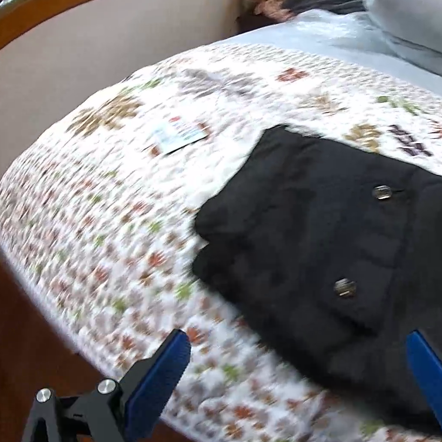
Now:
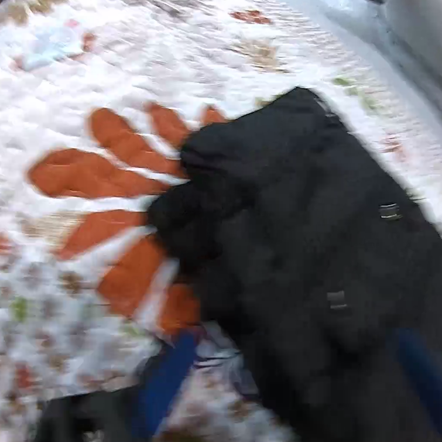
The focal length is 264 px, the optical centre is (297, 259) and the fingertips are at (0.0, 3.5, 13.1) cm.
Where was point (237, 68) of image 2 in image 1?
[316, 119]
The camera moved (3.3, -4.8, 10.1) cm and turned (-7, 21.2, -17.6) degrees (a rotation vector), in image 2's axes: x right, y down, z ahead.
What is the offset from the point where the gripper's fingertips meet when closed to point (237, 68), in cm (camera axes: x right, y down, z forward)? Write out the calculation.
Match in image 1: (316, 119)
Lens distortion: too large to triangulate
Depth by eye ≈ 21.0 cm
Right of the camera ≈ -6.1 cm
Down from the camera ≈ -19.3 cm
From the fingertips = (right, down, depth) − fingertips = (-6.1, -19.3, 21.0) − (0.0, 3.5, 13.1) = (-6.1, -22.8, 7.9) cm
Between the fingers? no
